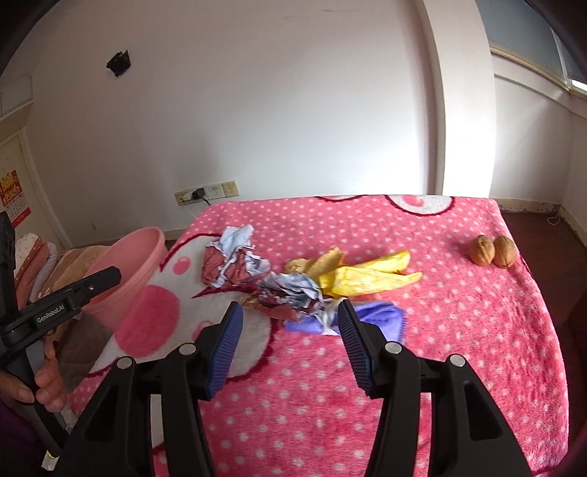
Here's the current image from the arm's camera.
Input: Along the viewing direction, how far away is the point at (277, 166)? Roughly is fine.
Output: 101cm.
Input: Find the distance between the point at (139, 313) and the camera. Roughly is fine.
Output: 24cm.
Input: How far into the scene is the point at (100, 268), counting from the camera? Roughly is fine.
Output: 36cm.
Input: Say which is nearer to the lens: the point at (201, 127) or the point at (428, 90).
Output: The point at (428, 90).
Input: Is the point at (322, 133) nearer to the camera than the point at (164, 189), or the other way round?
Output: The point at (322, 133).
Input: Can you measure the point at (164, 189) to the point at (322, 133)? Roughly is fine.
Output: 97cm.
